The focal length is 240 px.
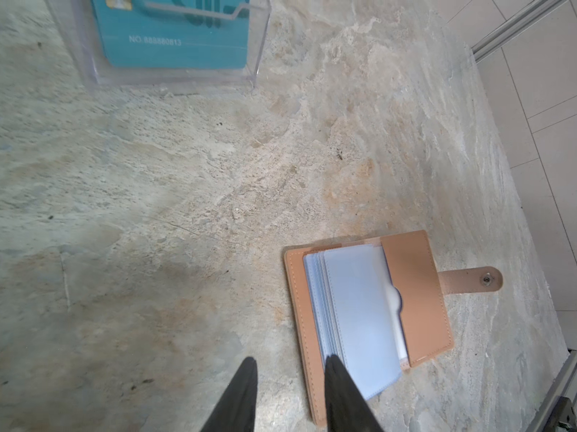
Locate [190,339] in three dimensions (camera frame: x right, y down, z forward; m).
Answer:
(-0.051, 0.061, 0.124)

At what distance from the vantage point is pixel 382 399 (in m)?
0.18

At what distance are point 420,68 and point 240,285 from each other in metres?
0.45

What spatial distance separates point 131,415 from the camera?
0.10 metres

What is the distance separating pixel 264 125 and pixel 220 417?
0.565 ft

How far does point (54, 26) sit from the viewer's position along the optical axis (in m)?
0.13

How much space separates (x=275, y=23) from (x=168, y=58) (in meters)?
0.13

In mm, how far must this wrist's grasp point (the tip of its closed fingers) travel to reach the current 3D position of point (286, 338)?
66

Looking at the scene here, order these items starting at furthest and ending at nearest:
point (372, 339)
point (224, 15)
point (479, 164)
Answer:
point (479, 164) > point (372, 339) > point (224, 15)

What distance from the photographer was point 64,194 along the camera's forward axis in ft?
0.37

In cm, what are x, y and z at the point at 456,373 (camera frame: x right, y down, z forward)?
(17.9, 15.8, 24.7)

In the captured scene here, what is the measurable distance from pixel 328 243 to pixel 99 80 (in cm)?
17.1

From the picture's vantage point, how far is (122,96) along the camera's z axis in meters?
0.14

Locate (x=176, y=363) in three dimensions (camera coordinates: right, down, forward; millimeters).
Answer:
(-56, 69, 118)

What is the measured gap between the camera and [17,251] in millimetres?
99

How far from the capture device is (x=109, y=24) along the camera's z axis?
0.401 ft

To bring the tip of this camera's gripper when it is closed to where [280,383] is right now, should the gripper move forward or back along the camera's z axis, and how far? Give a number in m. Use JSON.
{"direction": "forward", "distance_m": 0.052}

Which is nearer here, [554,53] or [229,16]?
[229,16]

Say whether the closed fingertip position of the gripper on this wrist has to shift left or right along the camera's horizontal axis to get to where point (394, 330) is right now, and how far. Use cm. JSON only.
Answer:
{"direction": "right", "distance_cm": 8.8}

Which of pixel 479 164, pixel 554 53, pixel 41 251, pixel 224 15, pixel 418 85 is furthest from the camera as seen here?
pixel 554 53

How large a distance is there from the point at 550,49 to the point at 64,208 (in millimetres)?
939

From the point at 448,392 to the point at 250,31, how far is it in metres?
0.34

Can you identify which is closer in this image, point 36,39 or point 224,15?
point 36,39

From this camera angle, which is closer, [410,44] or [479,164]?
[410,44]

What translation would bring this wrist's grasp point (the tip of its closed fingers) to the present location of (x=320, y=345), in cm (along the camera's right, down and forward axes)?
(2.2, 2.6, 6.8)

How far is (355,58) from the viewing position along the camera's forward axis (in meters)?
0.30

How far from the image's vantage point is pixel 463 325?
11.04 inches
